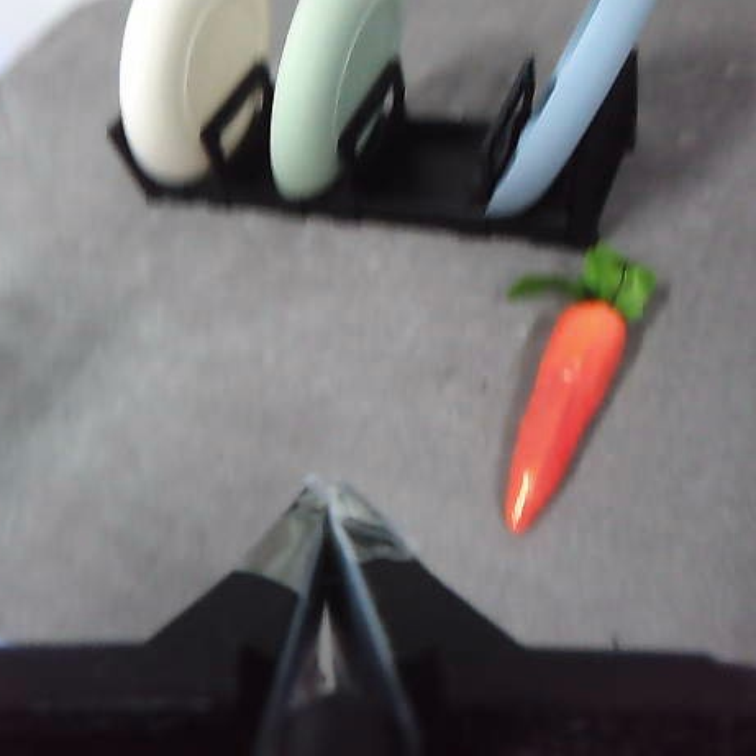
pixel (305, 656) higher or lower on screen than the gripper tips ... Lower.
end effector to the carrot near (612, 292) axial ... 305 millimeters.
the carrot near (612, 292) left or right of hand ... Right.
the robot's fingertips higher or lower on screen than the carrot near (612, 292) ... Lower.
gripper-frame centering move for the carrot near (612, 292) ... Right 168 millimeters, then down 48 millimeters.
